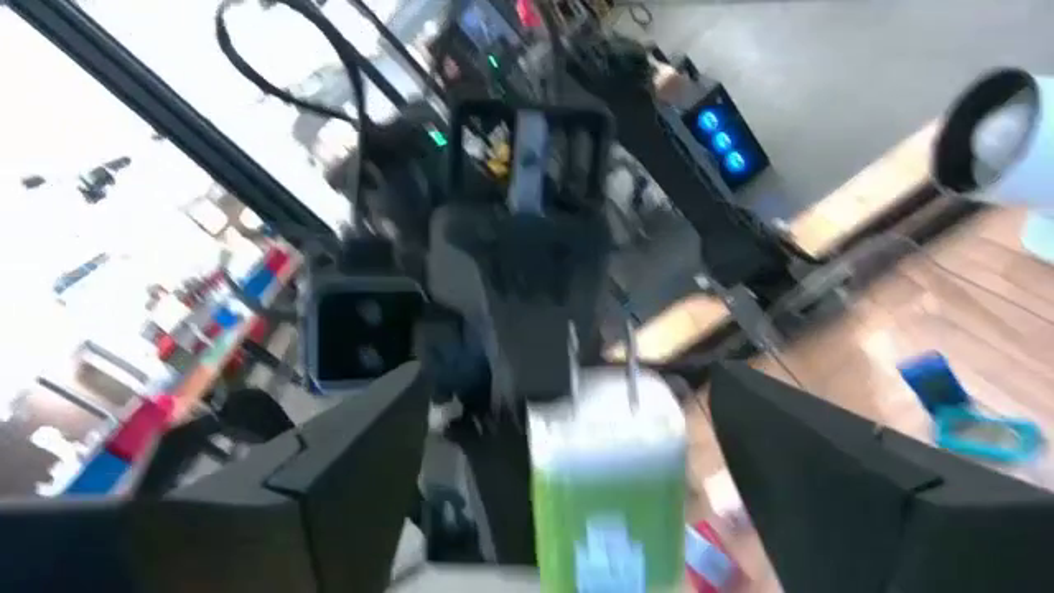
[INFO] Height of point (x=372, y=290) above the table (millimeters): 473
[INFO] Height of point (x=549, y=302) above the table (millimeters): 444
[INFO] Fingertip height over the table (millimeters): 454
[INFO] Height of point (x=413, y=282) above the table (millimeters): 463
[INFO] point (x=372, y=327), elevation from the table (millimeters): 463
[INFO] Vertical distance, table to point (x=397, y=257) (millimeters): 473
